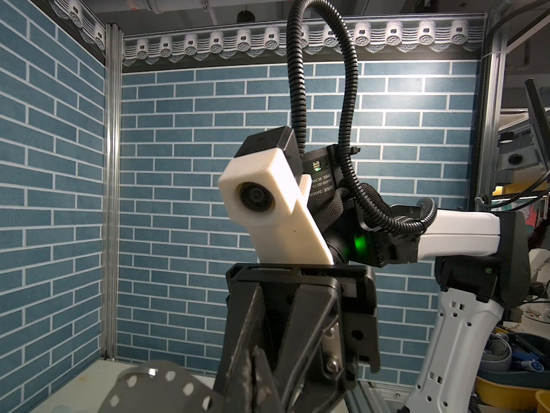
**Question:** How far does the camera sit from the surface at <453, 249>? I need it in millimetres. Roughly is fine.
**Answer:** It's 309 mm away.

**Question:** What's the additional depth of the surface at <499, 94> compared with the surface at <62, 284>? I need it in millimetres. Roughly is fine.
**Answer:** My estimate is 119 mm.

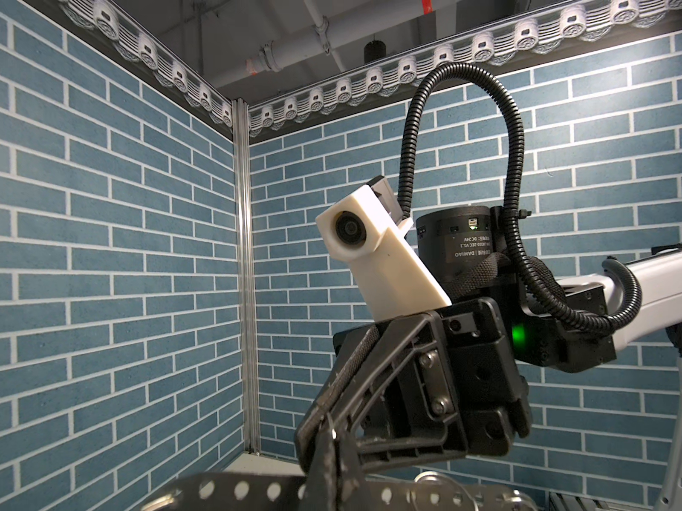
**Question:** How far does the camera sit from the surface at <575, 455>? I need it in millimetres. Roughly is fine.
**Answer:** It's 562 mm away.

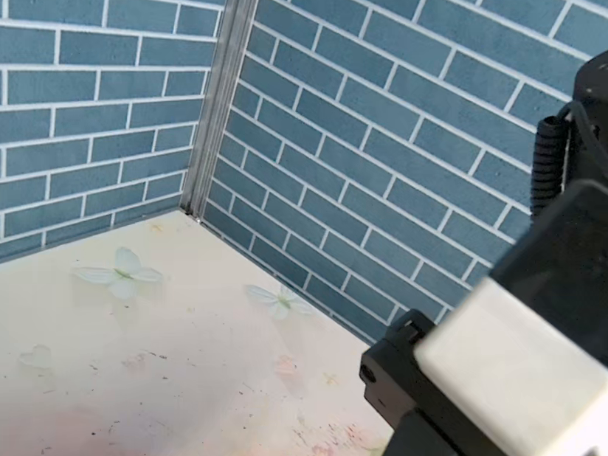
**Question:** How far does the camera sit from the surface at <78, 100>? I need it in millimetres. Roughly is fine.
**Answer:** It's 643 mm away.

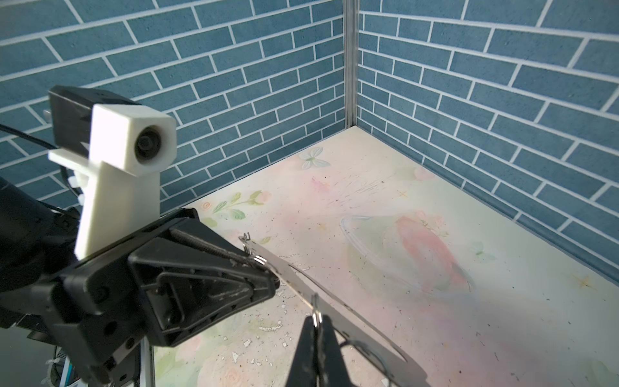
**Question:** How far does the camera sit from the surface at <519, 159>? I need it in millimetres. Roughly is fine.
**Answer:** It's 429 mm away.

